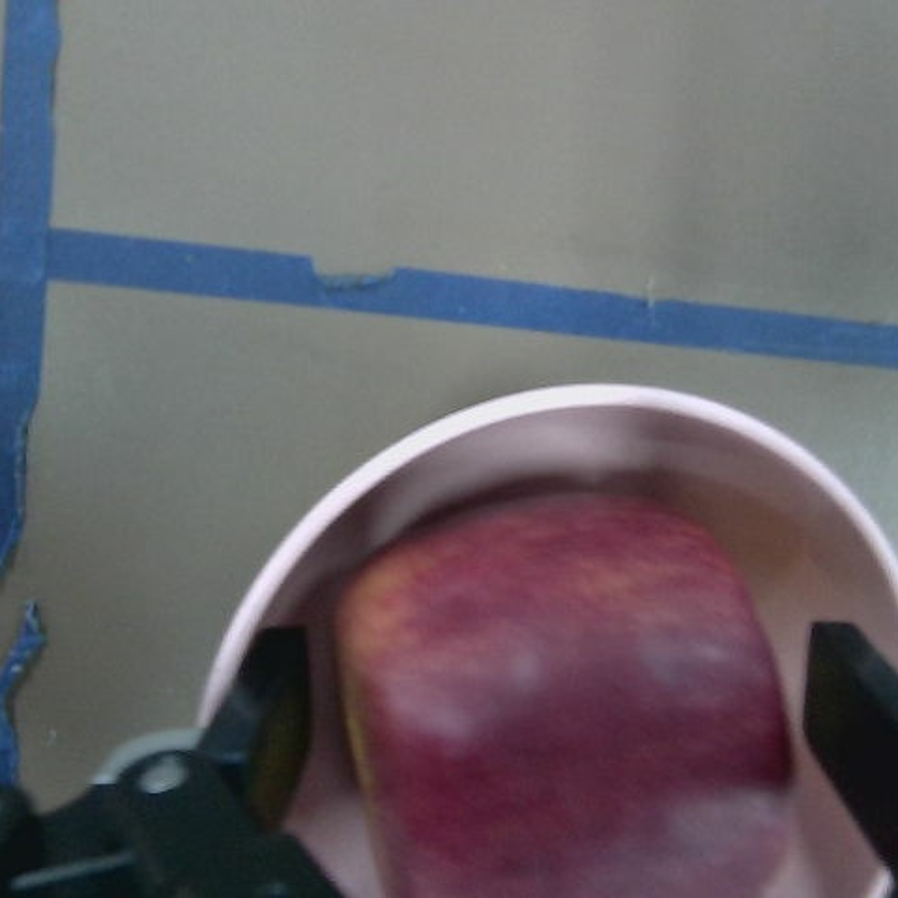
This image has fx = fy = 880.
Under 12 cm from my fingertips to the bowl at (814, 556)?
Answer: yes
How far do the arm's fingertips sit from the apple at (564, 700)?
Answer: about 2.6 cm
